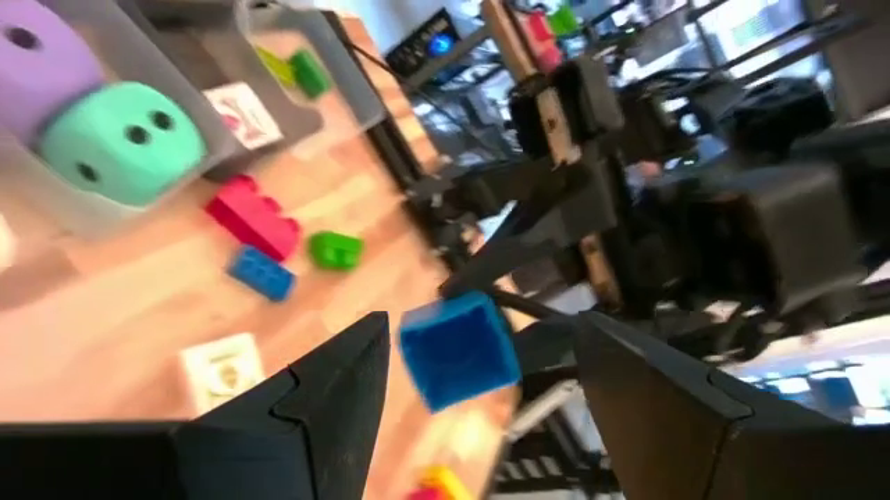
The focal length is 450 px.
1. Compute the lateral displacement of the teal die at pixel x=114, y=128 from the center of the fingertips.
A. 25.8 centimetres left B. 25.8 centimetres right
A
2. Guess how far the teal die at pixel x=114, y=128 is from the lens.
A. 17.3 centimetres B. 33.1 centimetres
B
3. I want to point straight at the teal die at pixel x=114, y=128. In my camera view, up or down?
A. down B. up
B
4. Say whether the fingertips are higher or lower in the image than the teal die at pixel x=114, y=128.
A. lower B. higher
A
